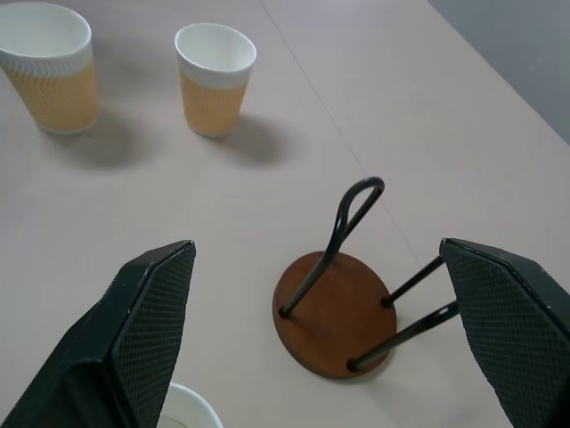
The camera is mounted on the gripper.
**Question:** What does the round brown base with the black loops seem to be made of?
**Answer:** Wood

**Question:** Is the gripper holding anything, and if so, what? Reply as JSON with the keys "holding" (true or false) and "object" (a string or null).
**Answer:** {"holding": false, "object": null}

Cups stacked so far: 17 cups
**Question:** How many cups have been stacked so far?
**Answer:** 17 cups

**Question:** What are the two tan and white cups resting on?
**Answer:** A pale tabletop

**Question:** Tell me how far into the scene the point at (228, 51) sits, measured from the camera.
**Answer:** 0.341 metres

**Question:** In terms of depth, which comes first from the camera: the spot at (337, 308) or the point at (520, 107)?
**Answer:** The spot at (337, 308)

